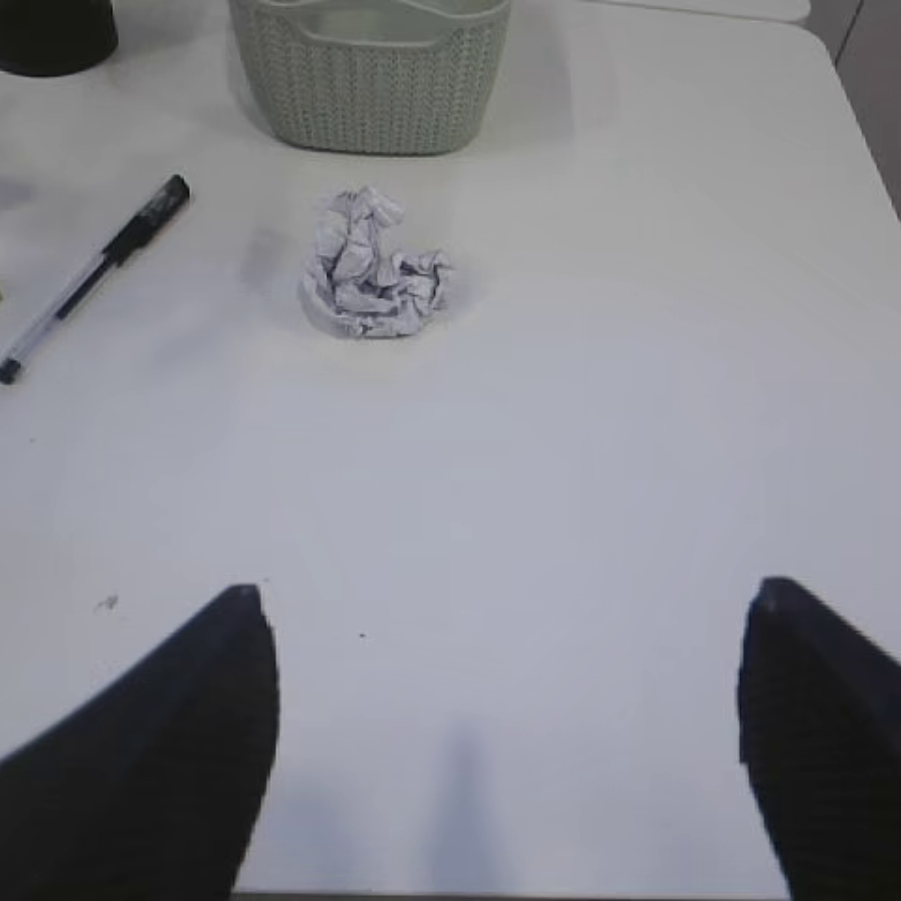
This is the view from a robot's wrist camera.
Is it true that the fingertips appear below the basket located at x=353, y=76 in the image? Yes.
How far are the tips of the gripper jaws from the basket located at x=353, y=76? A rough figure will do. 17 inches.
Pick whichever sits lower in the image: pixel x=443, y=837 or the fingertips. Pixel x=443, y=837.
